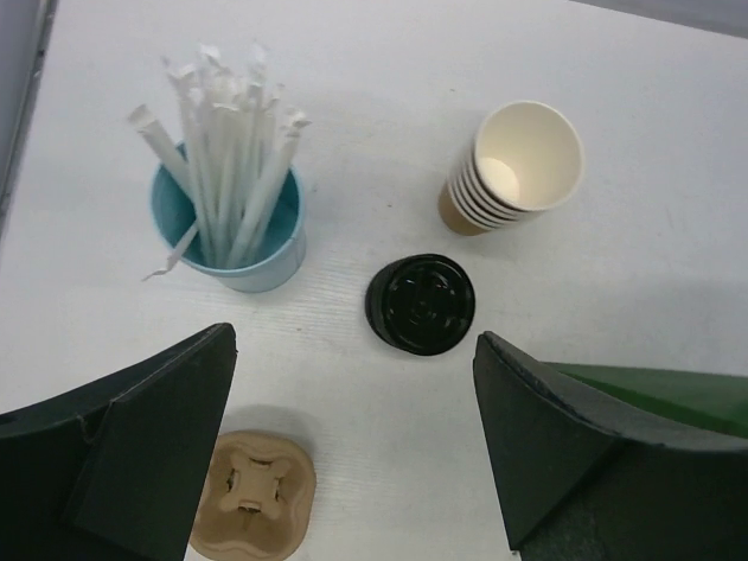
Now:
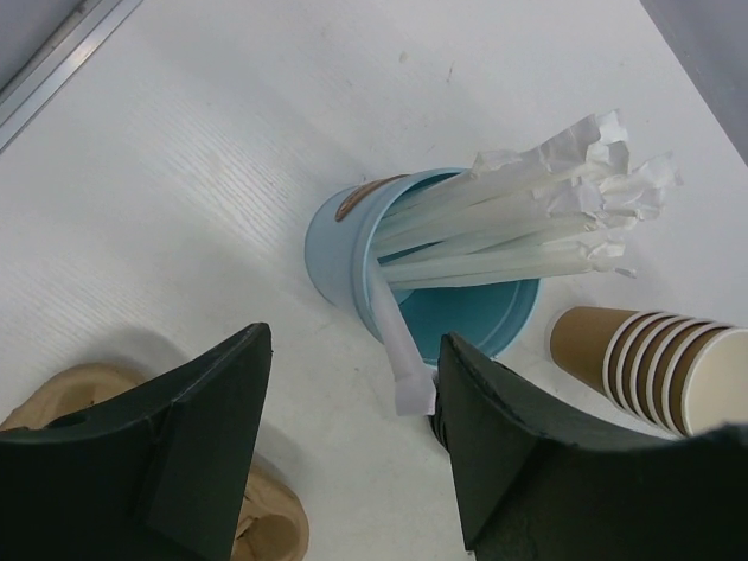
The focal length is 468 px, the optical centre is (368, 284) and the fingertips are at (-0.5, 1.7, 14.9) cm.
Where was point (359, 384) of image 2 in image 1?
[309, 339]
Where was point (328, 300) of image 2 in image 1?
[249, 291]
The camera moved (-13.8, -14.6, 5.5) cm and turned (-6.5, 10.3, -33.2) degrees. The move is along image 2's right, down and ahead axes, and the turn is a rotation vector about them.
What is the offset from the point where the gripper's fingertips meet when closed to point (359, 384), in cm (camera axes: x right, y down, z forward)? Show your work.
Match in image 1: (309, 339)
Lens distortion: small
With the camera's turn undone = (309, 339) rotated by (6.5, -10.3, 33.2) degrees = (219, 222)
Parallax in y = 222 - 384 = -162 px
Pixels from centre = 222 - 284 = -62 px
Depth = (focal length * move down - pixels from centre * move ahead) / parallax = (468 * (-14.6) - (-62) * 5.5) / (-162) = (-6832.8 - (-341)) / (-162) = -6491.8 / (-162) = 40.1 cm
Right of the camera = (x - centre x) * depth / focal length = (359 - 368) * 40.1 / 468 = -0.8 cm
Down from the camera = (y - centre y) * depth / focal length = (384 - 284) * 40.1 / 468 = 8.6 cm
Offset = (right, down, depth) - fingertips = (-0.8, 8.6, 40.1) - (-0.5, 1.7, 14.9) = (-0.3, 6.9, 25.2) cm
Would the fingertips close on that exact spot? no
